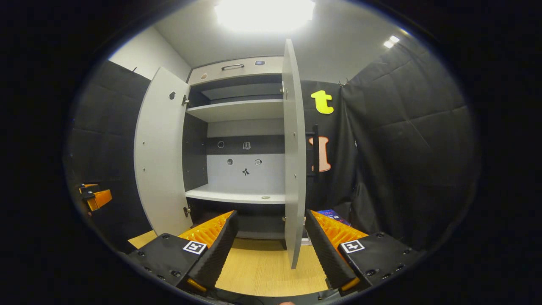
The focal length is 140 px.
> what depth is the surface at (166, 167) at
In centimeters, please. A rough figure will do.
45 cm
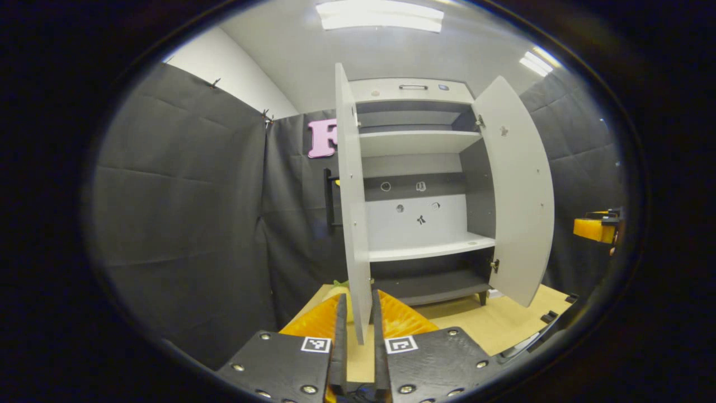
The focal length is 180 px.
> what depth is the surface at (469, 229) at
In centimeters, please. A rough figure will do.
78 cm
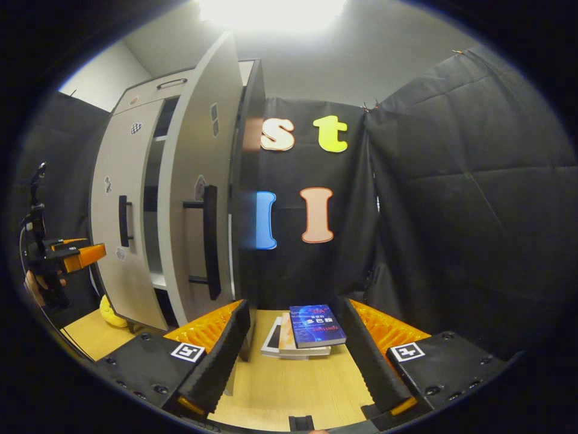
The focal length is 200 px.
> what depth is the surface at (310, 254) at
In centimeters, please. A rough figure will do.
103 cm
